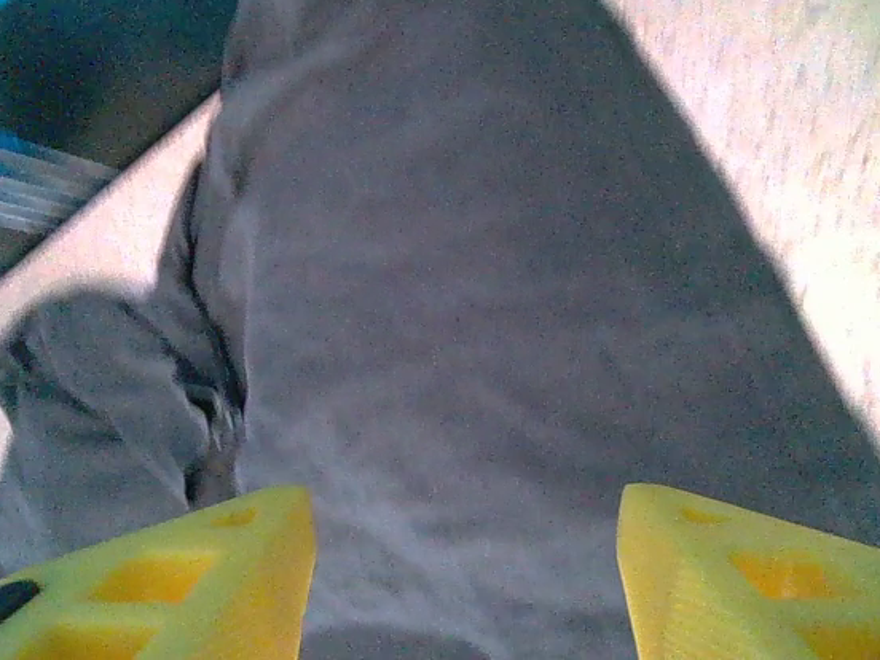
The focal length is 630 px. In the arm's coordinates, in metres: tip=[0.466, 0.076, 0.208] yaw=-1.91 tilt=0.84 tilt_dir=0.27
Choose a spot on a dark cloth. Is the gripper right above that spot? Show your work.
Dark cloth: pixel (475, 297)
Where the gripper would land: (716, 446)
Error right in the picture ≈ -0.110 m
Error up in the picture ≈ 0.072 m
Picture right, in the arm's axes = (cos(yaw), sin(yaw)) = (cos(-1.91), sin(-1.91)) = (-0.333, -0.943)
Picture up, in the arm's axes = (-sin(yaw), cos(yaw)) = (0.943, -0.333)
Move = error right * picture right + error up * picture up = -0.110 * (-0.333, -0.943) + 0.072 * (0.943, -0.333) = (0.105, 0.080) m
New position = tip + move = (0.466, 0.076) + (0.105, 0.080) = (0.571, 0.156) m
Distance to move = sqrt(0.105^2 + 0.080^2) = 0.132 m
Lined up (within 0.02 m)? 0.132 >= 0.02, so no
